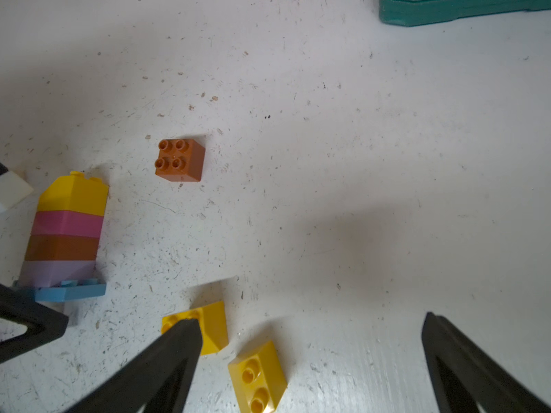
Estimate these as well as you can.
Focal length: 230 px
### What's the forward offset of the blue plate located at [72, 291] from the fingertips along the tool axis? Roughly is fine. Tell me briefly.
8 cm along the approach axis.

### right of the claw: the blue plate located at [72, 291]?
No

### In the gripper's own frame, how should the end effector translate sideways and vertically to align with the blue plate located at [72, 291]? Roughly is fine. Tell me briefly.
Shift 19 cm left and 6 cm down.

